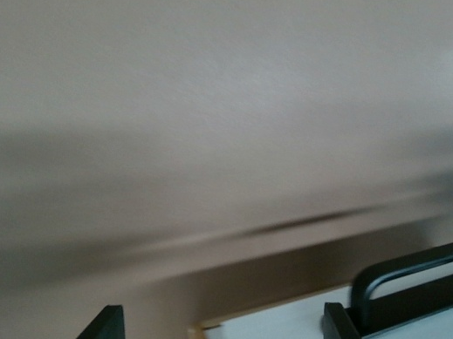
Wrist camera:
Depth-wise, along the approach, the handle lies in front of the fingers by 104 mm.
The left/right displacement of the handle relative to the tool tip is 127 mm right.
